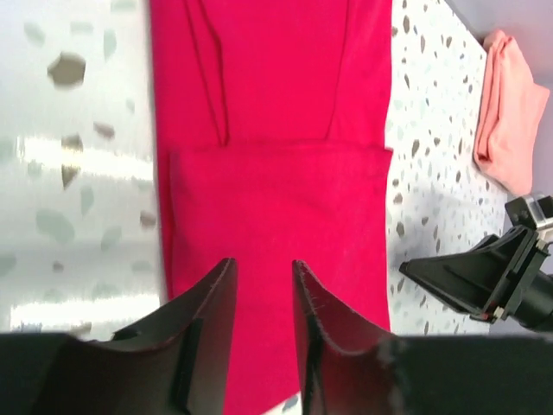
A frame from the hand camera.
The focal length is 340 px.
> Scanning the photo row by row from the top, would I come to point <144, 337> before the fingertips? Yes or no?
no
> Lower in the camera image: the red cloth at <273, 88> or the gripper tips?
the gripper tips
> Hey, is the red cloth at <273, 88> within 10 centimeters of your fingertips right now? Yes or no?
no
